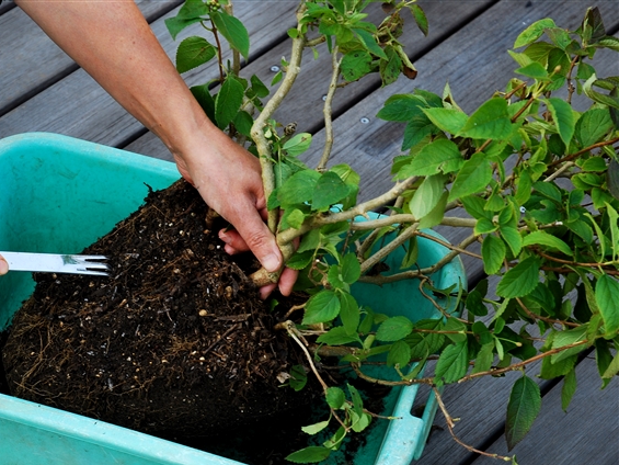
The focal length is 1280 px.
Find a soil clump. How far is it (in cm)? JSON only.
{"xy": [157, 332], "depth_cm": 105.1}
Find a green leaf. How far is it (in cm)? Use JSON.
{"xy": [522, 410], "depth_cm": 94.9}
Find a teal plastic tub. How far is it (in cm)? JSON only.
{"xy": [80, 445], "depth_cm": 102.3}
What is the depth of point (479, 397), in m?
1.222
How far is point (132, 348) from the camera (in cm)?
105.3
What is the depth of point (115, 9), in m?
1.004
